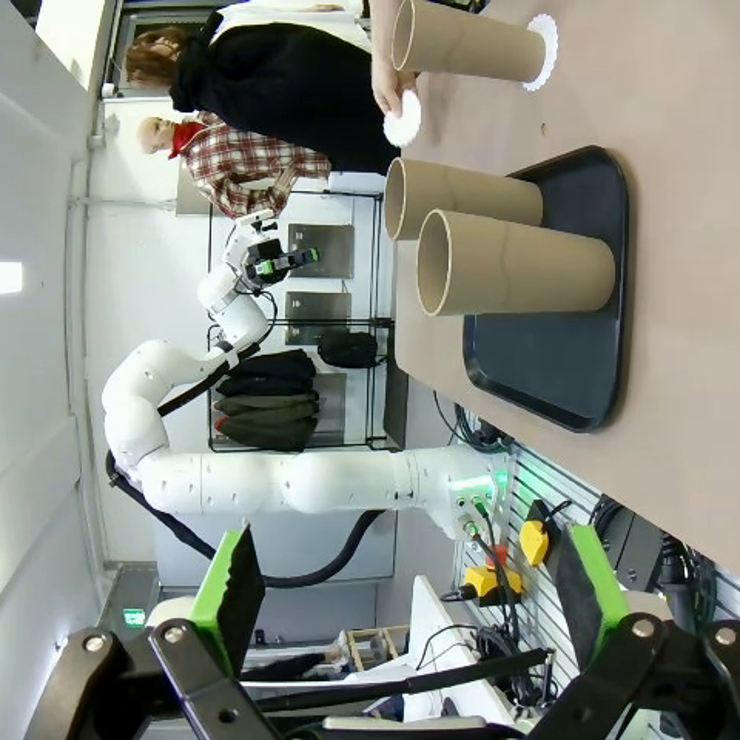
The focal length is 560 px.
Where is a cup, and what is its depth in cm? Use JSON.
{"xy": [478, 265], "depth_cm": 40.7}
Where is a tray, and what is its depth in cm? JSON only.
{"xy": [551, 363], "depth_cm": 56.4}
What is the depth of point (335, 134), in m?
1.810
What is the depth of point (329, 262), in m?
4.181
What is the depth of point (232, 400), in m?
3.922
